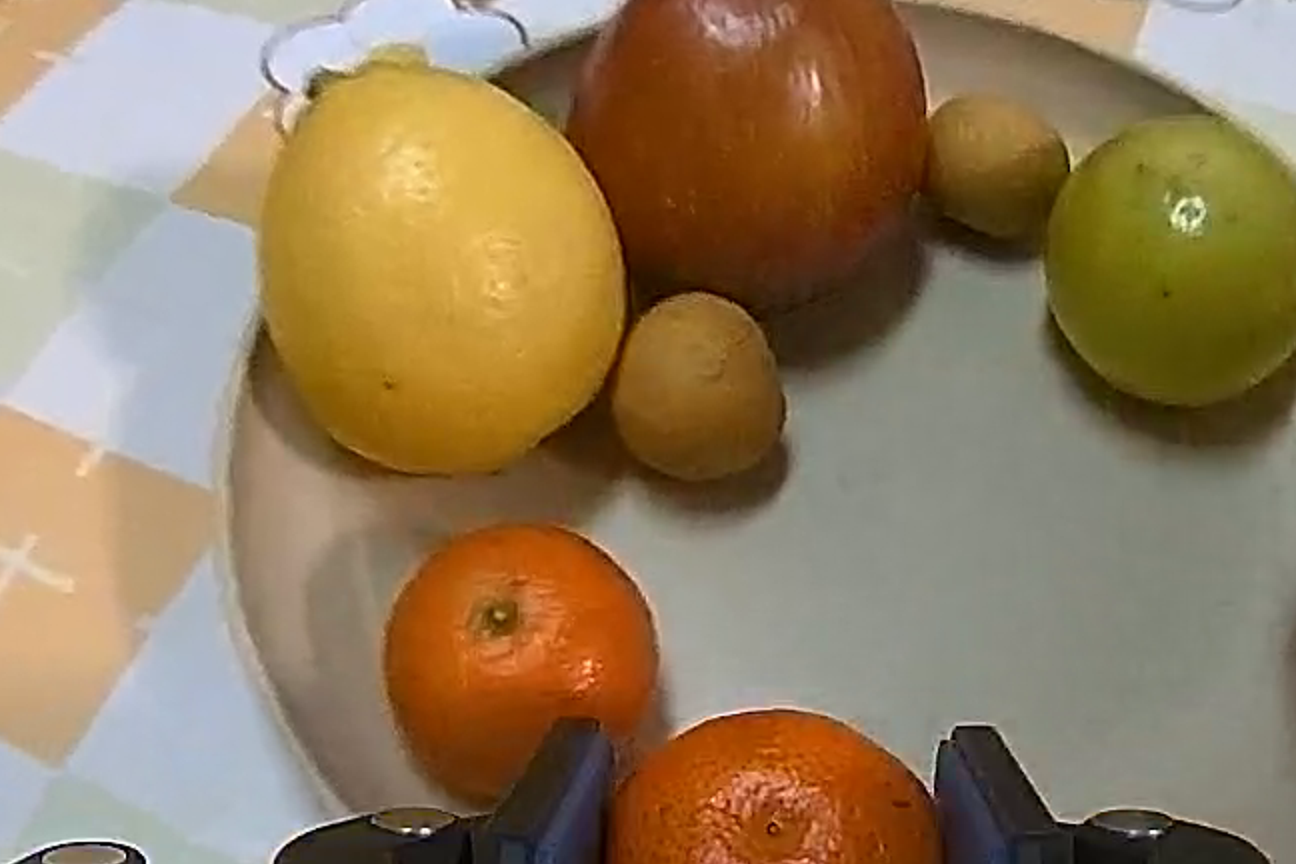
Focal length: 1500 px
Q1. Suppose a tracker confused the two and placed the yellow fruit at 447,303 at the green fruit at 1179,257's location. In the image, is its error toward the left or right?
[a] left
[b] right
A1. b

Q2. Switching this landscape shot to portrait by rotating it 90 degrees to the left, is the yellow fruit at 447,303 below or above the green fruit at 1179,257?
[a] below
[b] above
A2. a

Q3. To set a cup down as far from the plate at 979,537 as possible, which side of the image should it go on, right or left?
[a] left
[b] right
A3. a

